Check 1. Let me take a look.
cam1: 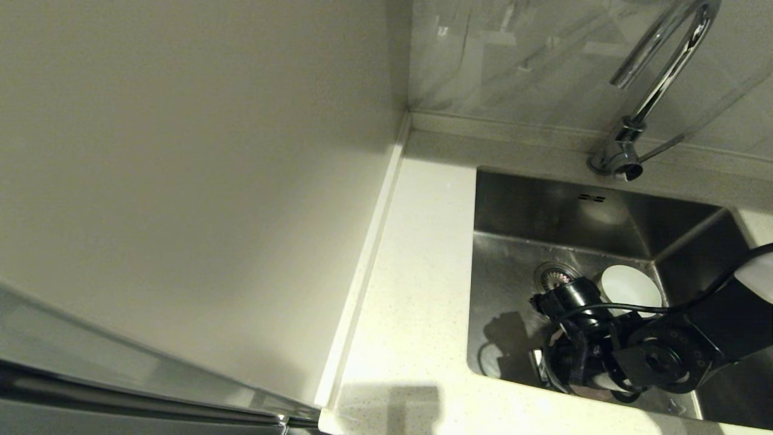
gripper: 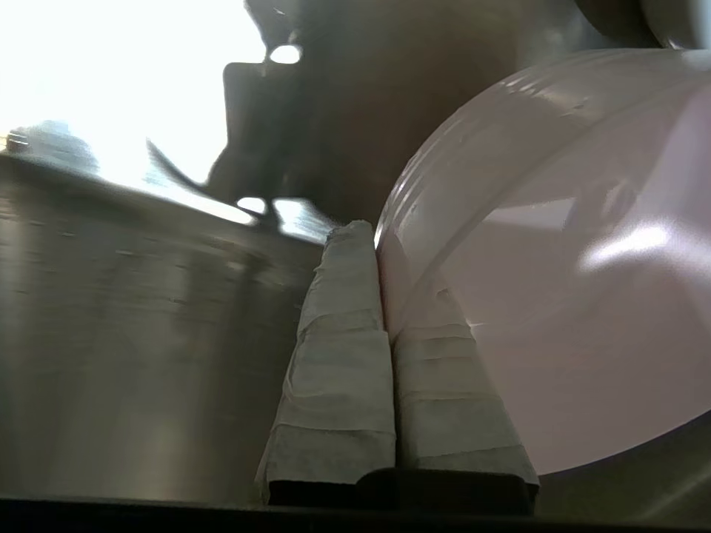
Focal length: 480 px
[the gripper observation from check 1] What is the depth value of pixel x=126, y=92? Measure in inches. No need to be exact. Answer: 8 inches
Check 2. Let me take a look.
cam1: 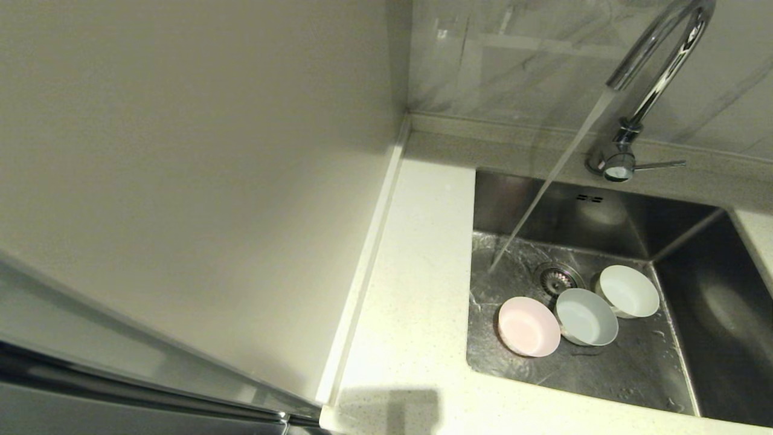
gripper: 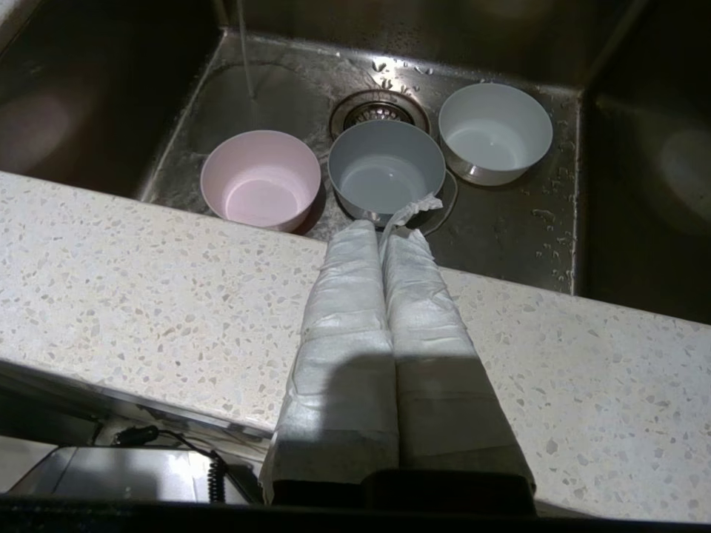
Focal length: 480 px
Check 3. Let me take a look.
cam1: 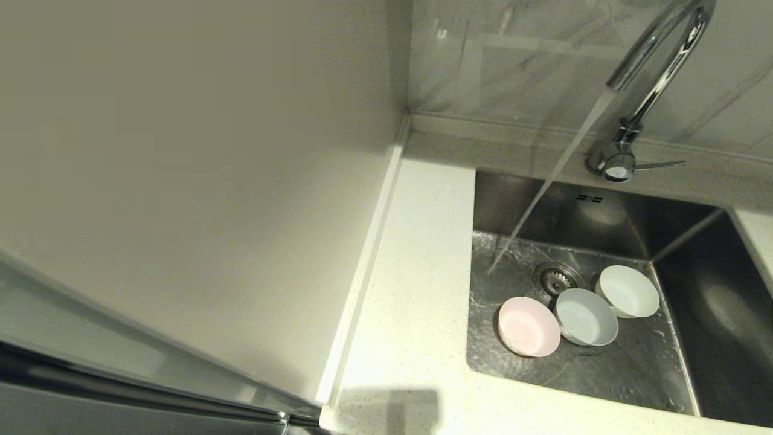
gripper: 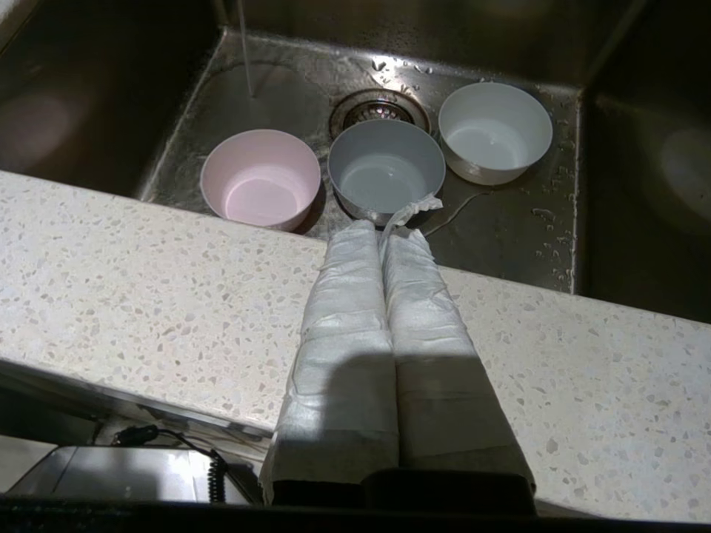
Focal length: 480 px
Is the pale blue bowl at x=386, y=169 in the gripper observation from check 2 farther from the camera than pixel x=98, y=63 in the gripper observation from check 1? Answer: yes
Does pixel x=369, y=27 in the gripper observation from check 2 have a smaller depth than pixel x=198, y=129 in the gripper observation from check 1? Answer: no
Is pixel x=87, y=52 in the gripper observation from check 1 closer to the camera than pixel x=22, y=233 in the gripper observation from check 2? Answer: yes
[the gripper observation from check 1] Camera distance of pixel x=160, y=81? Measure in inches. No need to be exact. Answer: 8 inches
